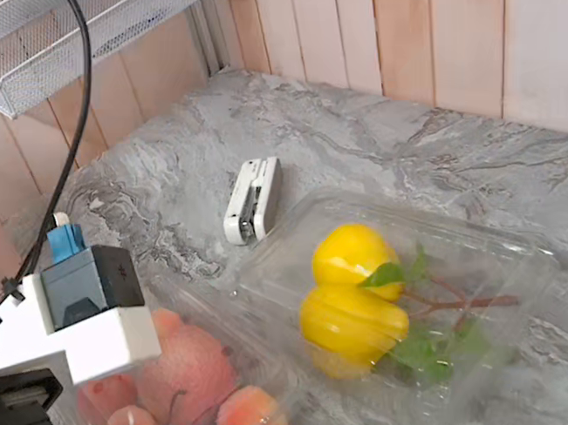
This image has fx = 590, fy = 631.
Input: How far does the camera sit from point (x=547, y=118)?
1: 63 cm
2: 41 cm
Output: 1
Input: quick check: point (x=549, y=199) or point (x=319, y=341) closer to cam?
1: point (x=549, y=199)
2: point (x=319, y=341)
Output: 2
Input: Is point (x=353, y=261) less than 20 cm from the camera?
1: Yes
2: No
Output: 2
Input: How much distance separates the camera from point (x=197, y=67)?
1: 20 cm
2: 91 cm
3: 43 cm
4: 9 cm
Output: 2
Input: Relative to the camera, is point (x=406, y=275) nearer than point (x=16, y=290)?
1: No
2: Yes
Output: 1
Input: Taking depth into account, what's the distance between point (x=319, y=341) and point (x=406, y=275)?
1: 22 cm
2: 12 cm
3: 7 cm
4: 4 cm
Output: 3
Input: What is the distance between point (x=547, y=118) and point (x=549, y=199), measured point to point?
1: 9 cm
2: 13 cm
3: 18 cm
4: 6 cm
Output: 2
